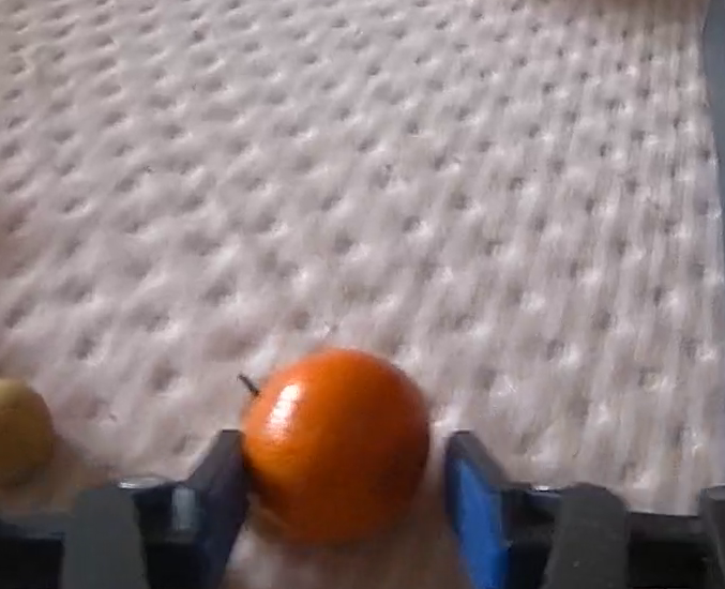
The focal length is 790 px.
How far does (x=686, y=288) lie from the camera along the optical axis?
0.712ft

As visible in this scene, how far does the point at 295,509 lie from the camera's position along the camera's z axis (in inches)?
5.11

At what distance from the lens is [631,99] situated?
11.08 inches

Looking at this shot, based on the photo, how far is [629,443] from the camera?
0.182 meters

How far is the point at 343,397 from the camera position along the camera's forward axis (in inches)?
5.14

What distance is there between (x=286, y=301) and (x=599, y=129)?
5.19 inches

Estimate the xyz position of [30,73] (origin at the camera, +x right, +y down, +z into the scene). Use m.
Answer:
(-0.132, -0.087, 0.289)

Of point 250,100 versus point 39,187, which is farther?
point 250,100

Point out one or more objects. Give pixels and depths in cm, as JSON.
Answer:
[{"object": "soft quilted cloth", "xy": [226, 78], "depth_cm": 28.5}]

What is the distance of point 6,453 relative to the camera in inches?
6.38

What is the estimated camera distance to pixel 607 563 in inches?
3.00

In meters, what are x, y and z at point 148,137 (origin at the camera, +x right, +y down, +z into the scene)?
(-0.073, -0.053, 0.260)

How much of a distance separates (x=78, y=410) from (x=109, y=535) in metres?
0.113

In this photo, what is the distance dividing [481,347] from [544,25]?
17.9 cm

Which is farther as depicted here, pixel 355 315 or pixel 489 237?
pixel 489 237

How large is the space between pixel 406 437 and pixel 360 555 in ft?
0.146

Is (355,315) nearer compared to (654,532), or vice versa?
(654,532)

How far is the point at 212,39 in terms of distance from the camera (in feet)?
0.999
